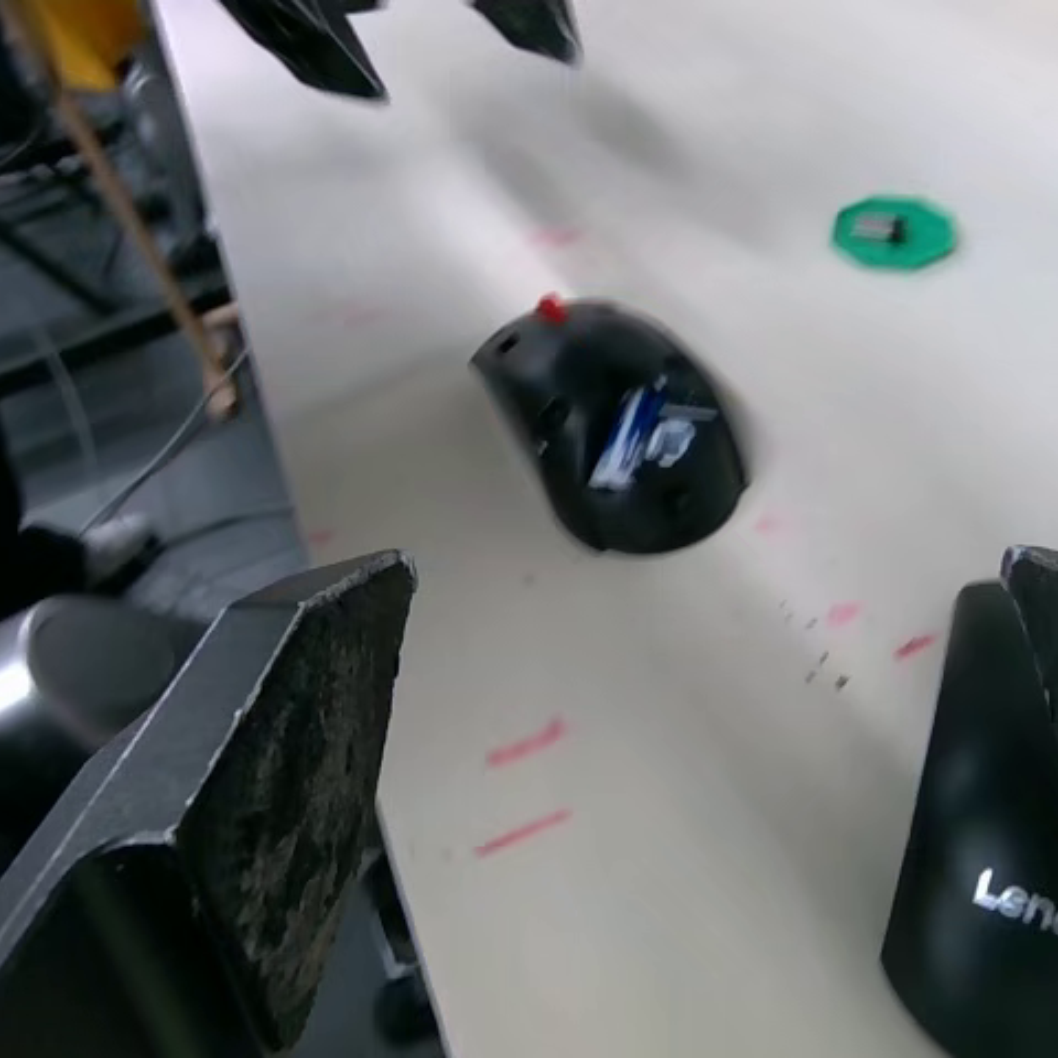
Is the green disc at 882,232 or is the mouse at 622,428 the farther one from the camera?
The green disc is the farther one.
